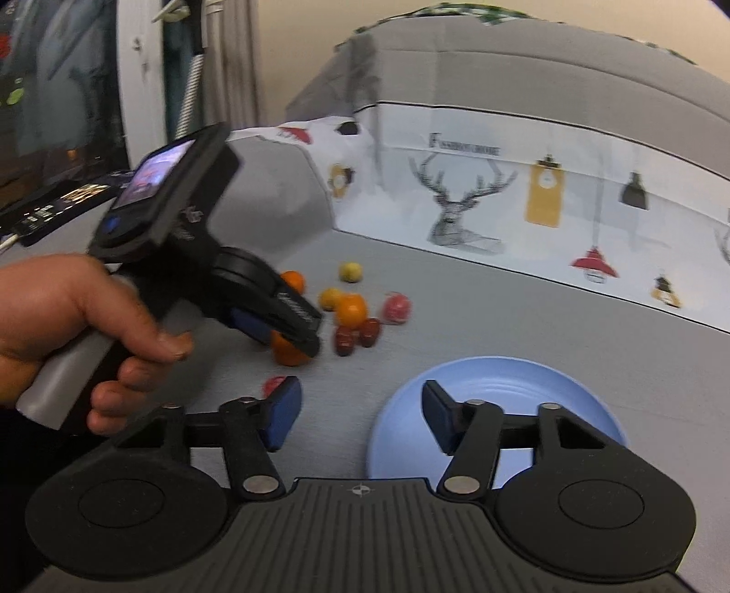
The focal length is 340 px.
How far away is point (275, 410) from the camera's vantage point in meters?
0.101

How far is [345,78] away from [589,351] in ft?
2.389

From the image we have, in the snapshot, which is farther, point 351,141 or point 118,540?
point 351,141

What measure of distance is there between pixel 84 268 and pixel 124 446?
0.110 m

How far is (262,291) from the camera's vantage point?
186 millimetres

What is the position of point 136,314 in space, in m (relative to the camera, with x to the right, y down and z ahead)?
(-0.109, 0.004, 0.141)

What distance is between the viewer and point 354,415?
0.863 ft

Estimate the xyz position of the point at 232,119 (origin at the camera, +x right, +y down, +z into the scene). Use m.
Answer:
(-0.368, -0.535, 0.835)

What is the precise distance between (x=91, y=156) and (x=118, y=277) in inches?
53.24

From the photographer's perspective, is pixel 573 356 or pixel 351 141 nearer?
pixel 573 356

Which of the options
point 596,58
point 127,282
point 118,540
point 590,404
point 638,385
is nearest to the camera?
point 118,540

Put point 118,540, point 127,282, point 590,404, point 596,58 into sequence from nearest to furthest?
point 118,540
point 127,282
point 590,404
point 596,58

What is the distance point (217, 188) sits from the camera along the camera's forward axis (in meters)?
0.167

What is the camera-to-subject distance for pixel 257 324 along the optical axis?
0.945 ft

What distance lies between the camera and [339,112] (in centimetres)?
69.5

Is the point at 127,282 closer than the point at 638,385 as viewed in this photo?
Yes

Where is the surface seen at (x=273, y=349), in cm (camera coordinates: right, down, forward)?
(-7.8, 4.0, 30.3)

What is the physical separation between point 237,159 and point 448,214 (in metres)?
0.445

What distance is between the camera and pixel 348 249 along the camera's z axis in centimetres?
50.3

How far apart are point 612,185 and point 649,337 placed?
278mm

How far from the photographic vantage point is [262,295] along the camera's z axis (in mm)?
186

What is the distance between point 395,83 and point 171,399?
2.058 ft

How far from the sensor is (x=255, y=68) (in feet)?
2.738
